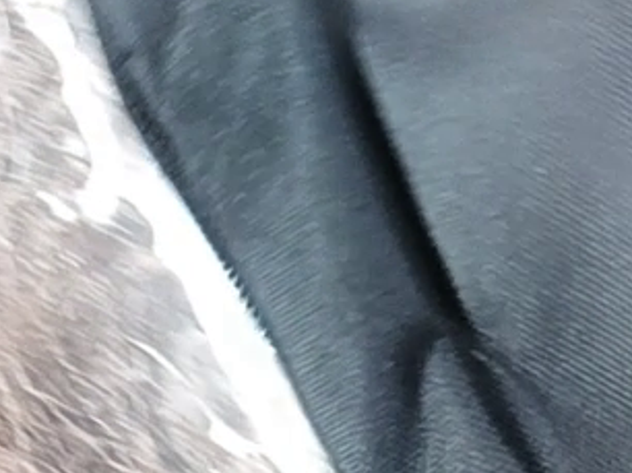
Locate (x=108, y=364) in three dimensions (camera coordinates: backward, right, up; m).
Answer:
(-0.198, -0.061, -0.037)

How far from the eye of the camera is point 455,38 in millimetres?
139

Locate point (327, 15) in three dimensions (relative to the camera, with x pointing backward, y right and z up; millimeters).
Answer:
(-154, 2, 49)

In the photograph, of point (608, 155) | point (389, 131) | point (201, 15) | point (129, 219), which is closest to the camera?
point (608, 155)

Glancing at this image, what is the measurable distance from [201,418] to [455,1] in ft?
0.41

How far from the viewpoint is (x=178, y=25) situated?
0.552 ft

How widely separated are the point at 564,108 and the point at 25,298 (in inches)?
6.41

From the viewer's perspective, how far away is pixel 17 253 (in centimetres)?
20.4

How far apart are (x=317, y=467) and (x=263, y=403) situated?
2.2 centimetres

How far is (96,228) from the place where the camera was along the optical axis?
0.634ft

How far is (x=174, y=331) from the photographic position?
0.621 feet

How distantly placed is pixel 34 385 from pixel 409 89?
14.8 centimetres

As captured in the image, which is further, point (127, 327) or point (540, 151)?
point (127, 327)

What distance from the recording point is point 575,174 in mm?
126

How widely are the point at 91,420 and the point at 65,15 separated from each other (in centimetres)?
11.8

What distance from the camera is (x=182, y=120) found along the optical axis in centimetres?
16.8

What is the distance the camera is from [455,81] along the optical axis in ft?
0.46

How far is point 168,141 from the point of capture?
172mm

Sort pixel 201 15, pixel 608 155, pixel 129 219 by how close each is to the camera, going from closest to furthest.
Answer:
pixel 608 155 < pixel 201 15 < pixel 129 219

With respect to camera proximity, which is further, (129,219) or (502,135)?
(129,219)

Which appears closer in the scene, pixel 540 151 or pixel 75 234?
pixel 540 151

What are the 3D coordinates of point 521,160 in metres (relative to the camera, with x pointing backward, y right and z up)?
(-0.132, 0.039, 0.015)

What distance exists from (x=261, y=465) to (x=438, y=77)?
4.45 inches
